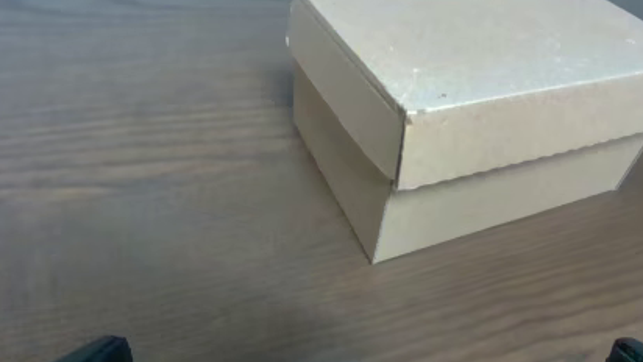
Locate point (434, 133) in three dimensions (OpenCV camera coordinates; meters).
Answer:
(0.048, -0.020, 0.212)

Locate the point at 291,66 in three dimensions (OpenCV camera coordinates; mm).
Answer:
(-24, -93, 417)

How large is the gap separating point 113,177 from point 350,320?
0.168m

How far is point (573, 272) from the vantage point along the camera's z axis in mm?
282

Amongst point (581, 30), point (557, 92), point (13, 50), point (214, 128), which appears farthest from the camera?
point (13, 50)

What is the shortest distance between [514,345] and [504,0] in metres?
0.198

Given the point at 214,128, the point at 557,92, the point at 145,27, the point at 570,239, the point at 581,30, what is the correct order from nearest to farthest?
the point at 557,92, the point at 581,30, the point at 570,239, the point at 214,128, the point at 145,27

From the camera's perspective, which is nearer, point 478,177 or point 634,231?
point 478,177

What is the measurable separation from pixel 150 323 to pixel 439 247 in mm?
158

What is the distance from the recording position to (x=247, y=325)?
24.9 centimetres

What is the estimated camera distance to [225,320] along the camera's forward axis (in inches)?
9.82

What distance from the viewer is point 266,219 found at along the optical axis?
29.8 centimetres

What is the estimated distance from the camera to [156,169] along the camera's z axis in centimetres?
32.1

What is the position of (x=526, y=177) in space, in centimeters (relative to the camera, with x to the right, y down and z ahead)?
(11.2, -0.2, 26.9)

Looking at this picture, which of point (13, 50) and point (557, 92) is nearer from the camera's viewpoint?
point (557, 92)

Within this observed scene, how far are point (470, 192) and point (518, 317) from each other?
2.80 inches

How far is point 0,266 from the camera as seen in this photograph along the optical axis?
26.5 cm

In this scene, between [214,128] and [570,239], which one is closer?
[570,239]

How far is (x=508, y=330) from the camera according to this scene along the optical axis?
0.253 m

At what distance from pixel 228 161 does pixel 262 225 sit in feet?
0.191

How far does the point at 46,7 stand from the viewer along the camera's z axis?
1.493 ft

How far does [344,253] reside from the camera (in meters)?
0.283

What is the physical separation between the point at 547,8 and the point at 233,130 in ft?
0.704
